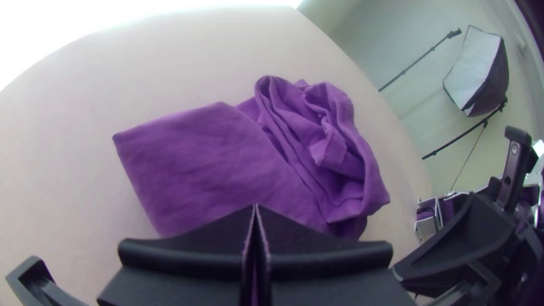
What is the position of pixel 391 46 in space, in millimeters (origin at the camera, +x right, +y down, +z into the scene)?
(998, -873, 1284)

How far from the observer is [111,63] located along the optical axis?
0.163 metres

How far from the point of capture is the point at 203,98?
21.0cm

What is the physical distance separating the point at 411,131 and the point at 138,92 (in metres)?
2.009

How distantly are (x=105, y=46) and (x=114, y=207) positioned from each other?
0.206 meters

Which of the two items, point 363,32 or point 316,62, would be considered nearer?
point 316,62

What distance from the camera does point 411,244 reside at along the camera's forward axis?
1.080 feet

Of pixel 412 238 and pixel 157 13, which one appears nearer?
pixel 157 13

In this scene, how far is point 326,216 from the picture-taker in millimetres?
205

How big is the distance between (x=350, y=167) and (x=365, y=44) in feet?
5.449

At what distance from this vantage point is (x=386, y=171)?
14.20 inches

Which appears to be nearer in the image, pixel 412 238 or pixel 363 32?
pixel 412 238

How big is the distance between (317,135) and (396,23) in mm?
1670

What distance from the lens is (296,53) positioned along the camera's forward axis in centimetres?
36.2

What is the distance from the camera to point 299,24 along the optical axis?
458 mm

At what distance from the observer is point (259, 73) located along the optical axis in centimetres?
27.6

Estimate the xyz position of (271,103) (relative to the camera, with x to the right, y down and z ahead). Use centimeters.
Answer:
(0.0, -6.0, 24.2)
